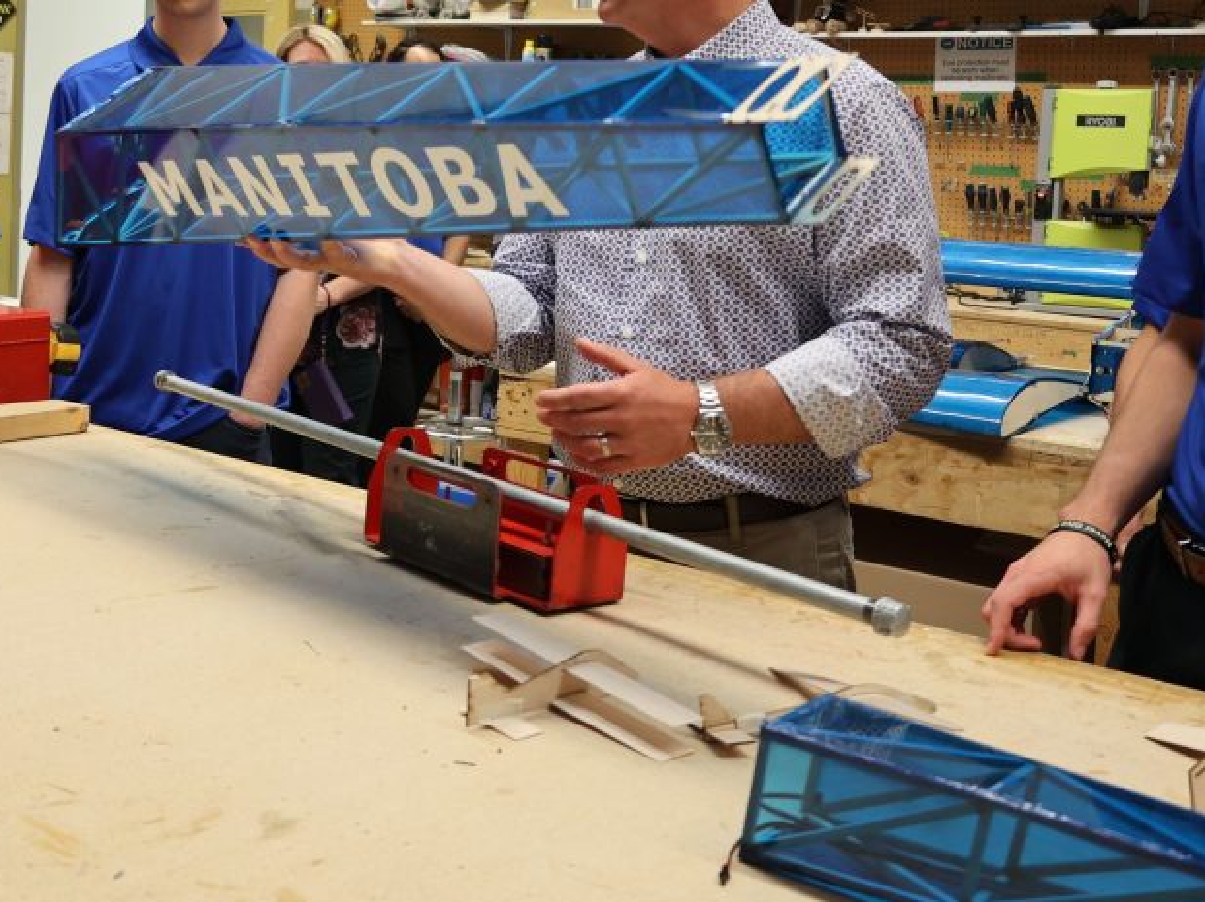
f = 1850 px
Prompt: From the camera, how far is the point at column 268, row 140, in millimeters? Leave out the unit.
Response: 1802

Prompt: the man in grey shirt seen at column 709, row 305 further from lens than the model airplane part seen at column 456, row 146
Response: Yep

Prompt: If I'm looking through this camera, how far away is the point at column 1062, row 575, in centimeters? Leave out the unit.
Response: 182.2

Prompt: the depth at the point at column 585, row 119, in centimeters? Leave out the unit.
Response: 164.0

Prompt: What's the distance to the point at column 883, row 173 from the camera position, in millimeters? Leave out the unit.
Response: 2016

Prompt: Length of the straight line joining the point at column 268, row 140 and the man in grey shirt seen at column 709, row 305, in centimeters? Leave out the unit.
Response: 60.6

